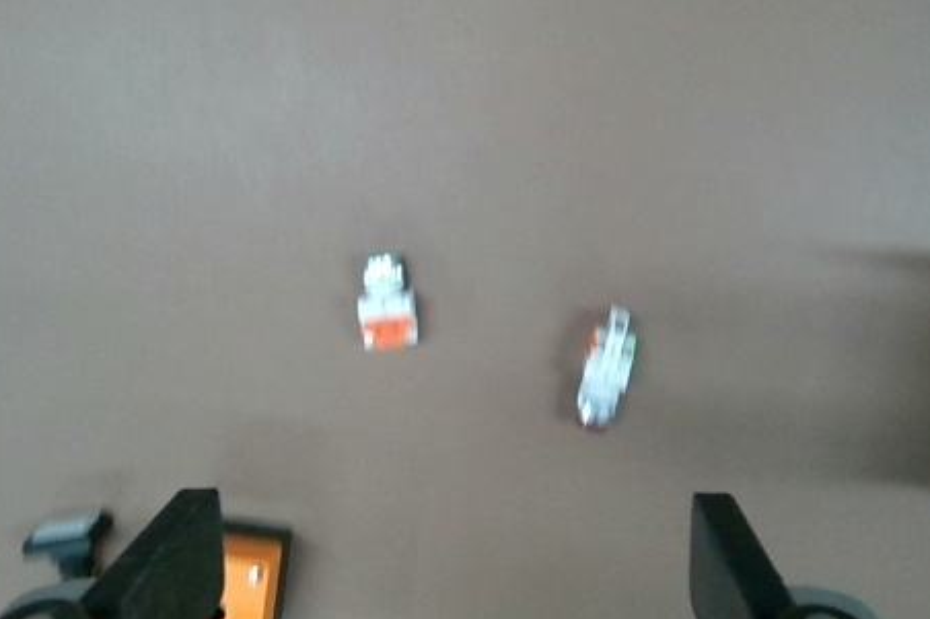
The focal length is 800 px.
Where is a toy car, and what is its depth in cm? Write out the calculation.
Location: (612, 346)
Opposite edges: (594, 428), (621, 307)
Size in the image = √((621 - 594)² + (428 - 307)²) = 124 px
Actual size ≈ 8.5 cm
Depth = focal length · actual size / size in the image = 800 · 8.5 / 124 = 54.8 cm
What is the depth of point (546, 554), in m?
0.59
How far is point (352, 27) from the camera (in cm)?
56.9
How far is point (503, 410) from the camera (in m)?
0.58
